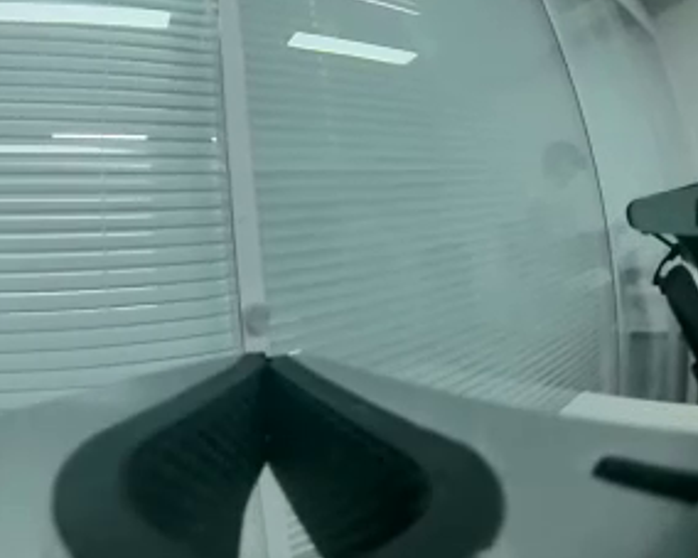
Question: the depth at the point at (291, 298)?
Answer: 19.4 inches

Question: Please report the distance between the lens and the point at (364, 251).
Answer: 21.9 inches

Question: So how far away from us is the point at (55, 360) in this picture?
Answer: 13.4 inches

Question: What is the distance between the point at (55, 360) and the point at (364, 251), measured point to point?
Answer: 16.7 inches

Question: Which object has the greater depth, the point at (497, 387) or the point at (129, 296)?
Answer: the point at (497, 387)

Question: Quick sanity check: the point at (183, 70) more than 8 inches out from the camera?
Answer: yes

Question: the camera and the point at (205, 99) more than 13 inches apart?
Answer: yes

